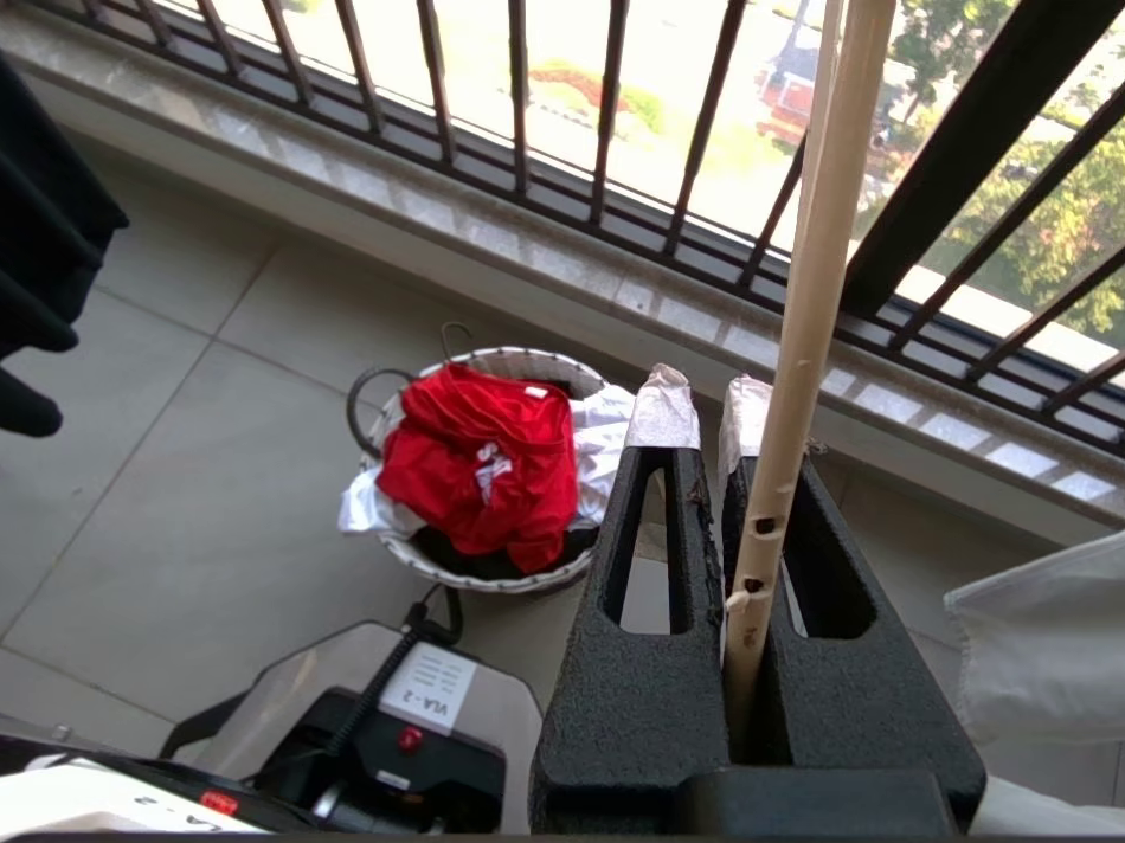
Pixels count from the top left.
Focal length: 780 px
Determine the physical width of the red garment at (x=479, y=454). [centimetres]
about 26.3 cm

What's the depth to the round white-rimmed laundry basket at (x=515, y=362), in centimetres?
about 113.9 cm

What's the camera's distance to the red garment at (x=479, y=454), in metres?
about 1.007 m

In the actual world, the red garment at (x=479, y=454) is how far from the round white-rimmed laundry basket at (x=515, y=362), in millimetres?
about 187 mm

